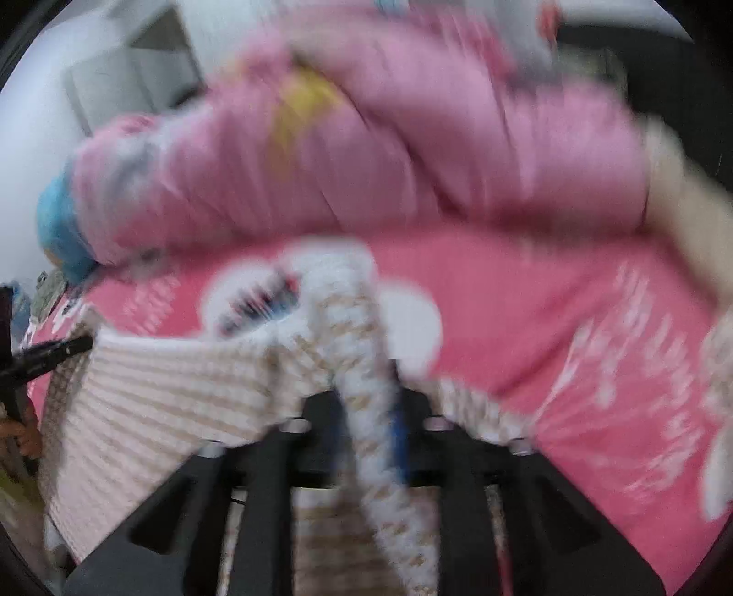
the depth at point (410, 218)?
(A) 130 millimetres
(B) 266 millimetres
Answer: B
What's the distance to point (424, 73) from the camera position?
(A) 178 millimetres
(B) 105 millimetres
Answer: A
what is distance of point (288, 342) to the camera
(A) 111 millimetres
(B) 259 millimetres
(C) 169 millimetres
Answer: C
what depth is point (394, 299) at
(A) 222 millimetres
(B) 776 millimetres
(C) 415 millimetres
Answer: A
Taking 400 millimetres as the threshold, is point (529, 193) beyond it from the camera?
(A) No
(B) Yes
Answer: A
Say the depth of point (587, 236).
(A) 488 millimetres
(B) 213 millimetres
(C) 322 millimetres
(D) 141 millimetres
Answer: B
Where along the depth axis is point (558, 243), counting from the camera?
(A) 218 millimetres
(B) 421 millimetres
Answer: A
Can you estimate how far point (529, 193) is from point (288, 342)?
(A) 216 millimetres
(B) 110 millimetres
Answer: A
